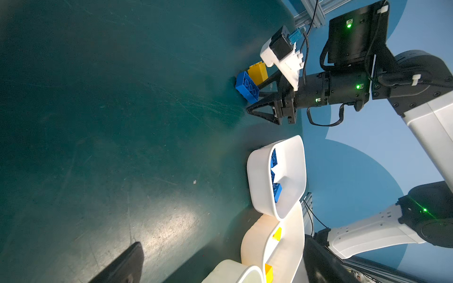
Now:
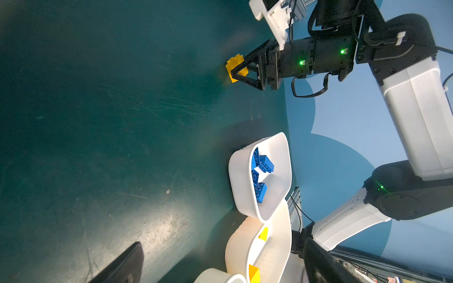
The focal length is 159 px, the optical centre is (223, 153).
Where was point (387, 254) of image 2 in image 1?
[405, 268]
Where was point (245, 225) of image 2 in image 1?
[260, 223]
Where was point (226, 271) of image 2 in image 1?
[242, 263]
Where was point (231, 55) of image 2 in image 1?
[252, 59]
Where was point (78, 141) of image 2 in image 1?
[128, 129]
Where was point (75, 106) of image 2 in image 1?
[127, 99]
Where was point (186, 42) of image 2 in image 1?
[215, 47]
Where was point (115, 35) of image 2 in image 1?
[160, 40]
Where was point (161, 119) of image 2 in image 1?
[192, 115]
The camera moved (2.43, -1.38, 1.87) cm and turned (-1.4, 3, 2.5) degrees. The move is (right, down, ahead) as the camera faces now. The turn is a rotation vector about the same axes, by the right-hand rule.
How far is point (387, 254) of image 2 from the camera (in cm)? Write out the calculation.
Same point in image 1: (405, 268)
Lens distortion: small, but non-square pixels can throw off triangulation
Depth ~ 63.6 cm
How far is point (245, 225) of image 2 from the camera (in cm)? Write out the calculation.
Same point in image 1: (260, 223)
Lens distortion: small, but non-square pixels can throw off triangulation
Depth ~ 35.8 cm
